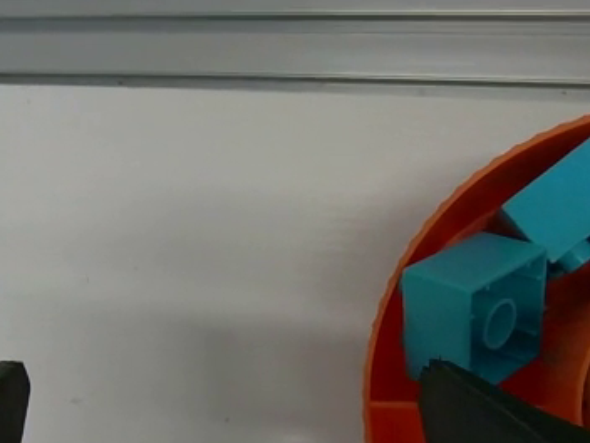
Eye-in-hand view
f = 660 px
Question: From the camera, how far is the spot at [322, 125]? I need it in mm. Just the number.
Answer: 280

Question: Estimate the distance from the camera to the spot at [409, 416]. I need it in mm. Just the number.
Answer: 184

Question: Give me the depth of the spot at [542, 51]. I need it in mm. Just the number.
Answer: 294

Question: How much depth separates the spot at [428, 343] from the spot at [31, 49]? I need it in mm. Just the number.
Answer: 160

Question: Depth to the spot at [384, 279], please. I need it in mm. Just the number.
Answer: 263

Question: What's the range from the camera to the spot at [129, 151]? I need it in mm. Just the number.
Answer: 289

